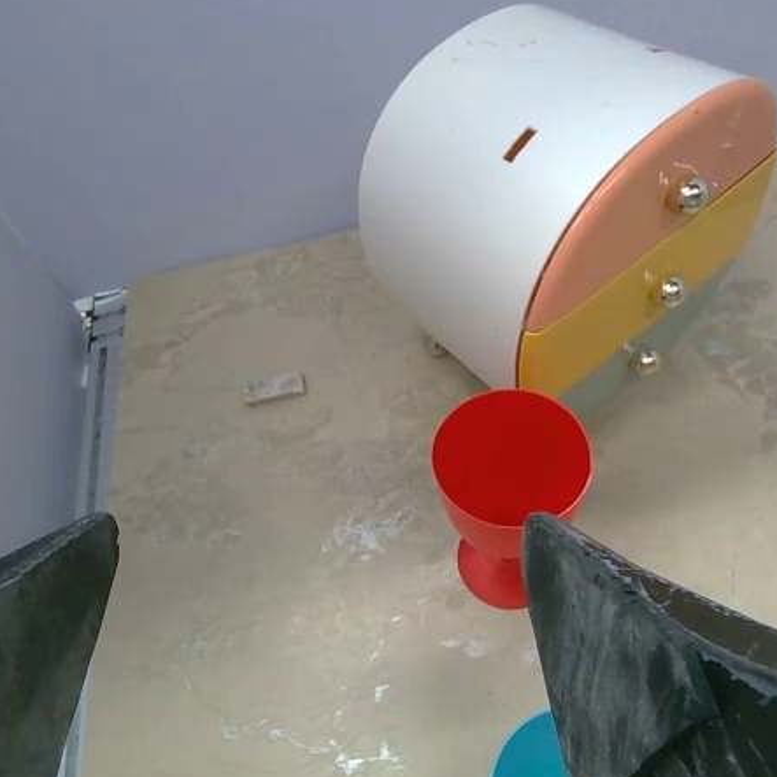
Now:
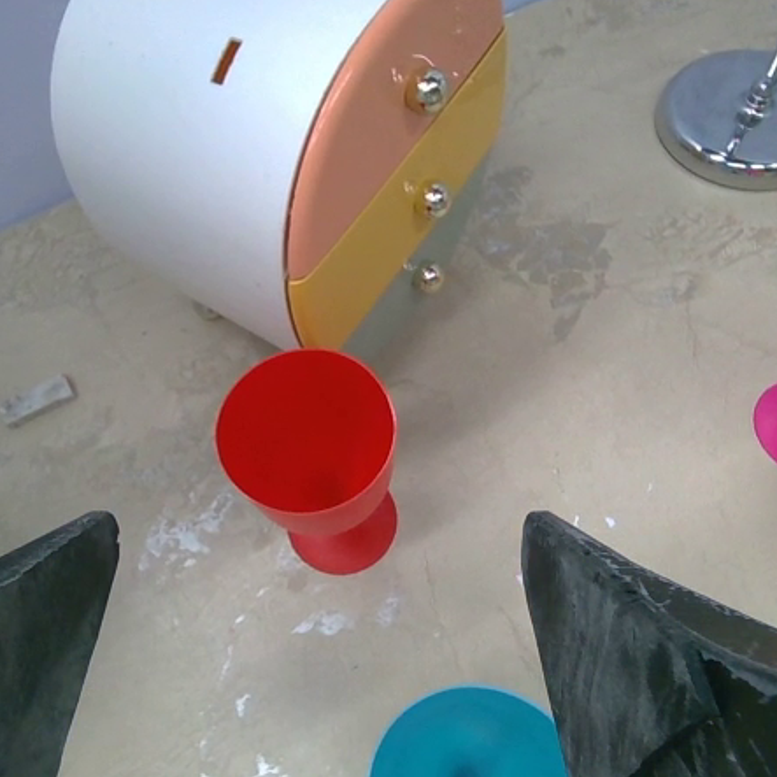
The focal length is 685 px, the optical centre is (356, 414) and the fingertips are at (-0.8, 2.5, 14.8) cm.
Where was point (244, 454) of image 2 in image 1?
[450, 467]
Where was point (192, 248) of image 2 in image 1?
[446, 288]
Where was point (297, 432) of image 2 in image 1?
[497, 462]
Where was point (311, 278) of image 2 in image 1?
[544, 333]
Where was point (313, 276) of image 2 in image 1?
[546, 332]
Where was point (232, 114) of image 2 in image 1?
[513, 187]
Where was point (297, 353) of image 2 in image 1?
[518, 392]
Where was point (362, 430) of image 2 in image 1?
[558, 472]
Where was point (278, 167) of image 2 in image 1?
[540, 235]
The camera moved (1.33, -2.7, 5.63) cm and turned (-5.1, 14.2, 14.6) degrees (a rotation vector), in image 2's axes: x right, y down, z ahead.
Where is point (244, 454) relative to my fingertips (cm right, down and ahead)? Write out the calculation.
In image 1: (450, 467)
Lens distortion: small
With the camera's turn undone = (450, 467) rotated by (5.1, -14.2, -14.6) degrees = (284, 402)
Shift in y = 402 - 454 = -52 px
Pixels from centre = 402 - 414 = -12 px
Depth = (focal length * move down - pixels from centre * move ahead) / shift = (685 * (-2.7) - (-12) * 5.63) / (-52) = (-1849.5 - (-67.56)) / (-52) = -1781.94 / (-52) = 34.3 cm
Right of the camera = (x - centre x) * depth / focal length = (244 - 356) * 34.3 / 685 = -5.6 cm
Down from the camera = (y - centre y) * depth / focal length = (454 - 414) * 34.3 / 685 = 2.0 cm
Offset = (right, down, depth) - fingertips = (-5.6, 2.0, 34.3) - (-0.8, 2.5, 14.8) = (-4.8, -0.5, 19.5) cm
Would closing now pinch that exact spot? no
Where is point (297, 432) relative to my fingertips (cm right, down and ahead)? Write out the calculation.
In image 1: (497, 462)
Lens distortion: small
With the camera's turn undone = (497, 462) rotated by (5.1, -14.2, -14.6) degrees = (327, 386)
Shift in y = 386 - 432 = -46 px
Pixels from centre = 386 - 414 = -28 px
Depth = (focal length * move down - pixels from centre * move ahead) / shift = (685 * (-2.7) - (-28) * 5.63) / (-46) = (-1849.5 - (-157.64)) / (-46) = -1691.86 / (-46) = 36.8 cm
Right of the camera = (x - centre x) * depth / focal length = (297 - 356) * 36.8 / 685 = -3.2 cm
Down from the camera = (y - centre y) * depth / focal length = (432 - 414) * 36.8 / 685 = 1.0 cm
Offset = (right, down, depth) - fingertips = (-3.2, 1.0, 36.8) - (-0.8, 2.5, 14.8) = (-2.4, -1.5, 22.0) cm
Would closing now pinch that exact spot? no
